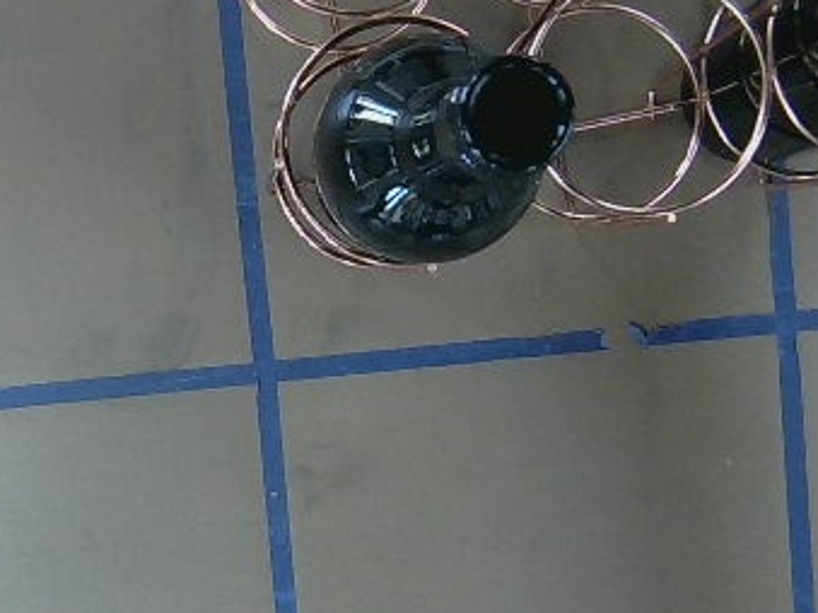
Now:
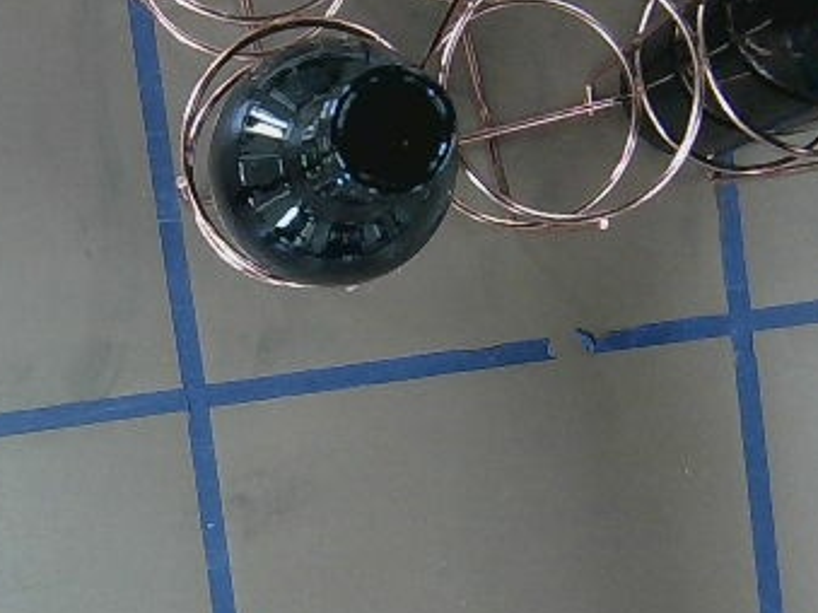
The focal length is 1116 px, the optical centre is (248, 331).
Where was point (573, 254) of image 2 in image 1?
[628, 250]
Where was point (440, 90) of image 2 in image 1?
[560, 79]
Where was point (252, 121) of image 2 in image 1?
[358, 109]
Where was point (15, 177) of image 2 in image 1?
[104, 156]
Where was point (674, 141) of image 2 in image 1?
[735, 144]
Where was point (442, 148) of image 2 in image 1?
[561, 130]
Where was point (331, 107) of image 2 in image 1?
[461, 92]
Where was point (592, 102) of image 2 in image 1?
[653, 107]
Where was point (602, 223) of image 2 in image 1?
[669, 217]
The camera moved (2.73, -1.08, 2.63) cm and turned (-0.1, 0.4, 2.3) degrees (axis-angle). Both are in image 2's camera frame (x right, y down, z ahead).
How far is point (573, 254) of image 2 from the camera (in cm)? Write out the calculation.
Match in image 1: (628, 250)
Lens distortion: small
With the camera's turn undone = (628, 250) rotated by (0.1, -0.4, -2.3) degrees = (616, 233)
Disparity in x = 616 − 573 = 43 px
Pixels from centre = 616 − 248 = 368 px
Depth = (focal length × move right − pixels from centre × move ahead) / disparity = (1116 × 2.73 − 368 × 2.63) / 43 = (3046.68 − 967.84) / 43 = 2078.84 / 43 = 48.3 cm
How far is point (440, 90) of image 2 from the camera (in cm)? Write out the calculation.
Match in image 1: (560, 79)
Lens distortion: small
With the camera's turn undone = (560, 79) rotated by (0.1, -0.4, -2.3) degrees = (541, 65)
Disparity in x = 541 − 440 = 101 px
Pixels from centre = 541 − 248 = 293 px
Depth = (focal length × move right − pixels from centre × move ahead) / disparity = (1116 × 2.73 − 293 × 2.63) / 101 = (3046.68 − 770.59) / 101 = 2276.09 / 101 = 22.5 cm
